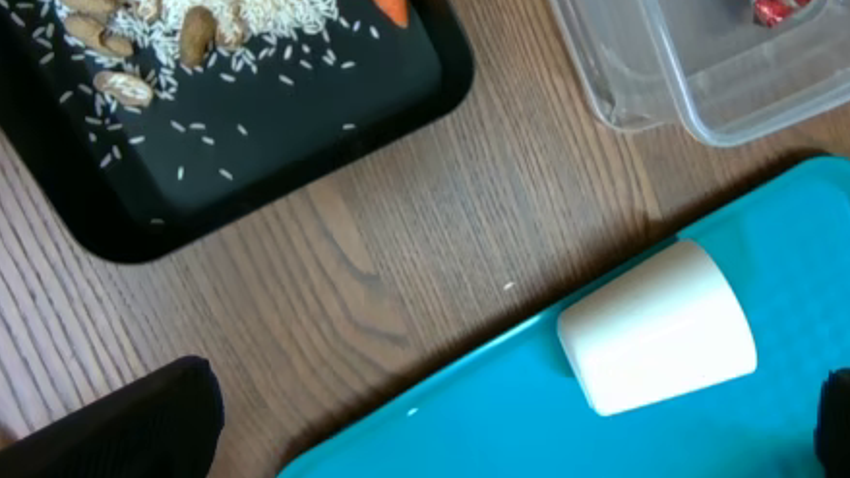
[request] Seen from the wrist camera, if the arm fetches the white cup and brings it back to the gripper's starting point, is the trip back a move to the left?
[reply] yes
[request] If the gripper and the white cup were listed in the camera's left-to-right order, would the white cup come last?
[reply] yes
